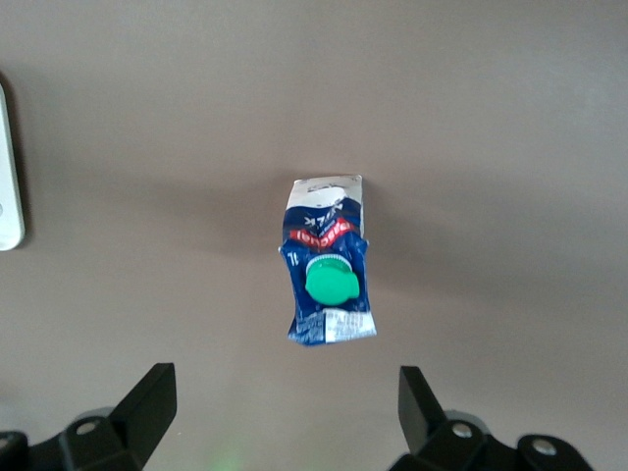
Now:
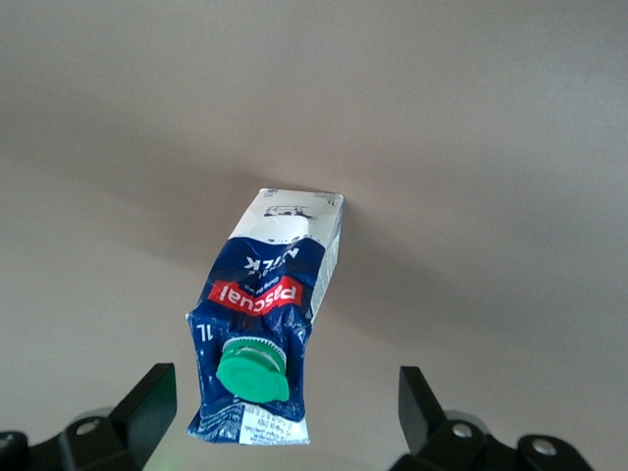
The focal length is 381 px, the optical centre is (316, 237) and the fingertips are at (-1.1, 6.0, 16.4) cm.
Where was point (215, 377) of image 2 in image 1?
[304, 289]
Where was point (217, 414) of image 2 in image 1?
[307, 320]
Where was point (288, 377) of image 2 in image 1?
[357, 277]
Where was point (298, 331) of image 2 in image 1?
[358, 247]
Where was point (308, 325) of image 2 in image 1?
[364, 241]
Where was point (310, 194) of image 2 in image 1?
[336, 177]
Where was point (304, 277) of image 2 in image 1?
[352, 219]
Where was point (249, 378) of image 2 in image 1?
[330, 283]
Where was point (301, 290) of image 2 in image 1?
[353, 226]
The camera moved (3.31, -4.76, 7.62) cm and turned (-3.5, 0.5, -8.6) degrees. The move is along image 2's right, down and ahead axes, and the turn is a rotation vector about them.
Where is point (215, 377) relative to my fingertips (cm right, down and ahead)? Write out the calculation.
Match in image 1: (304, 289)
Lens distortion: small
Without the rotation = (304, 289) rotated by (3.5, -0.5, 8.6) degrees = (295, 263)
Parallax in y = 263 - 377 = -114 px
Pixels from centre = 263 - 237 = 26 px
Depth = (focal length * move down - pixels from centre * move ahead) / parallax = (381 * (-4.76) - 26 * 7.62) / (-114) = (-1813.56 - 198.12) / (-114) = -2011.68 / (-114) = 17.6 cm
Right of the camera = (x - centre x) * depth / focal length = (215 - 316) * 17.6 / 381 = -4.7 cm
Down from the camera = (y - centre y) * depth / focal length = (377 - 237) * 17.6 / 381 = 6.5 cm
Offset = (right, down, depth) - fingertips = (-4.7, 6.5, 17.6) - (-1.1, 6.0, 16.4) = (-3.6, 0.5, 1.2) cm
Would the fingertips close on that exact spot? maybe
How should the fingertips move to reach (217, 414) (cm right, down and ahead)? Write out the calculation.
Match in image 1: (307, 320)
Lens distortion: small
Without the rotation = (307, 320) rotated by (3.5, -0.5, 8.6) degrees = (293, 294)
Parallax in y = 294 - 414 = -120 px
Pixels from centre = 294 - 237 = 57 px
Depth = (focal length * move down - pixels from centre * move ahead) / parallax = (381 * (-4.76) - 57 * 7.62) / (-120) = (-1813.56 - 434.34) / (-120) = -2247.9 / (-120) = 18.7 cm
Right of the camera = (x - centre x) * depth / focal length = (217 - 316) * 18.7 / 381 = -4.9 cm
Down from the camera = (y - centre y) * depth / focal length = (414 - 237) * 18.7 / 381 = 8.7 cm
Offset = (right, down, depth) - fingertips = (-4.9, 8.7, 18.7) - (-1.1, 6.0, 16.4) = (-3.8, 2.7, 2.3) cm
Would the fingertips close on that exact spot? no
